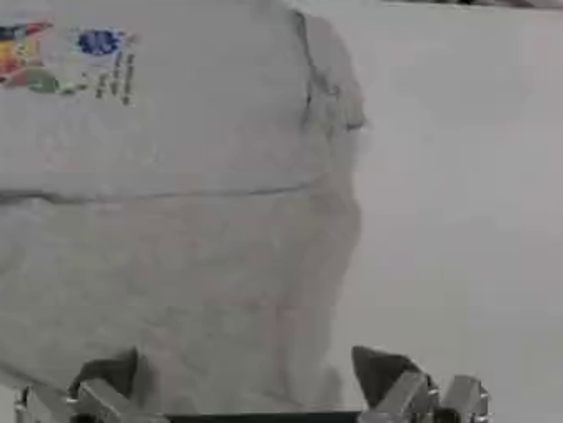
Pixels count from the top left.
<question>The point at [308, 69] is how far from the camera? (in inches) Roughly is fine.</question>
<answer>19 inches.</answer>
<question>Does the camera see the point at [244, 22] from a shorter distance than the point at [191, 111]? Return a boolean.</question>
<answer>False</answer>
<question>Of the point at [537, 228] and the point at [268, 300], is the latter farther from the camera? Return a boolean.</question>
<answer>False</answer>
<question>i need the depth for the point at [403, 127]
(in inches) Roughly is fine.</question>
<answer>17 inches.</answer>
